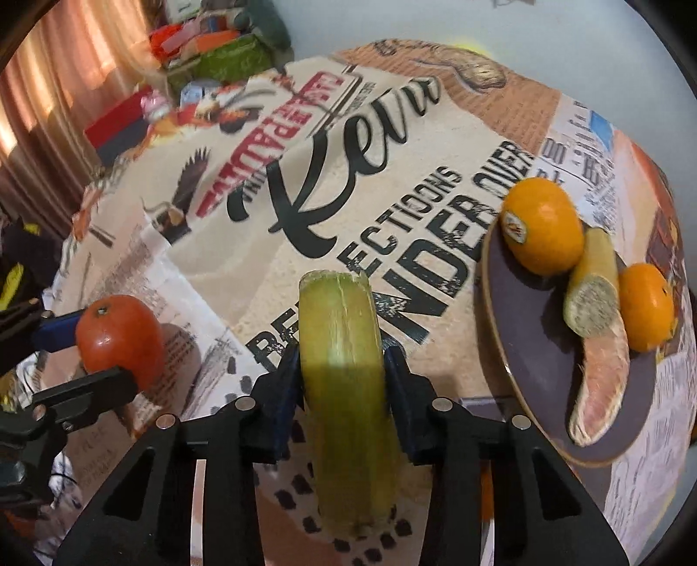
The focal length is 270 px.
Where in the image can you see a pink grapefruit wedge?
(603, 383)

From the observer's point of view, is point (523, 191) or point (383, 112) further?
point (383, 112)

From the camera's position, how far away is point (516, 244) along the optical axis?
5.07 inches

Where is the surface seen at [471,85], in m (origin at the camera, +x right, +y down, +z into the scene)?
(0.179, -0.277, 0.256)

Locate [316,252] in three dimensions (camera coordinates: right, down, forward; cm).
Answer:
(-1.5, -2.2, 16.6)

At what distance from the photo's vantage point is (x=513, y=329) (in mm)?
121

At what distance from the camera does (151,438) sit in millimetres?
54

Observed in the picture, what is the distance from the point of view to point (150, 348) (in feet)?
0.303

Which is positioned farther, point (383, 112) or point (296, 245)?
point (383, 112)

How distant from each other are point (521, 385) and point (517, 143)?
0.275 metres

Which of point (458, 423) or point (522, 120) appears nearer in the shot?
point (458, 423)

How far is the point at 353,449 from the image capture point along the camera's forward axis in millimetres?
87

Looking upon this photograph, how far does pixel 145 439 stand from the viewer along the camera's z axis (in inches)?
2.09

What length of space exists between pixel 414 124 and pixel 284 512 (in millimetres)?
315

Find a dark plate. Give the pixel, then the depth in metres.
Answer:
[544,383], 0.110 metres

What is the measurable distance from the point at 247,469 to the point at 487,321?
0.135m

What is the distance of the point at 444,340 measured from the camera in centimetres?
13.2

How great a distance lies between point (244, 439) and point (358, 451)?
0.045 meters

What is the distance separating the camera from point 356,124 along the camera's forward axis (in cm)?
19.9
